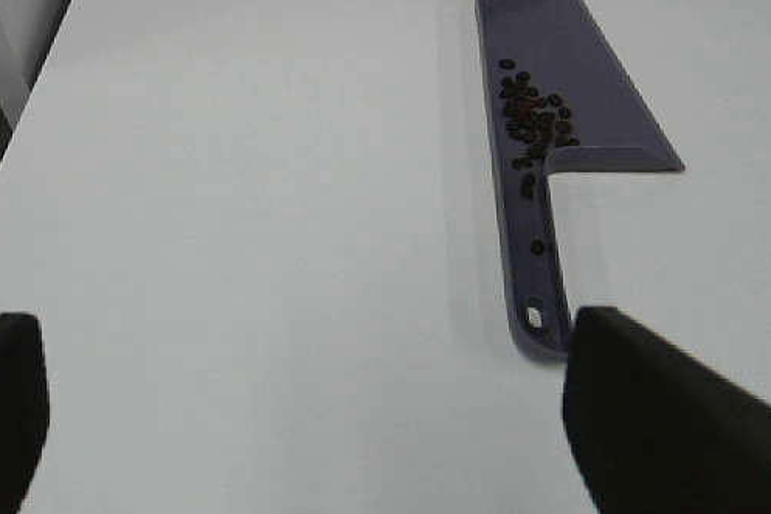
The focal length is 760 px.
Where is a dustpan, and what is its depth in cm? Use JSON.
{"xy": [585, 79], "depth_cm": 55.9}
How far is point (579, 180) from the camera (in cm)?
49.2
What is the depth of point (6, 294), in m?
0.46
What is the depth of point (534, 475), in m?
0.37
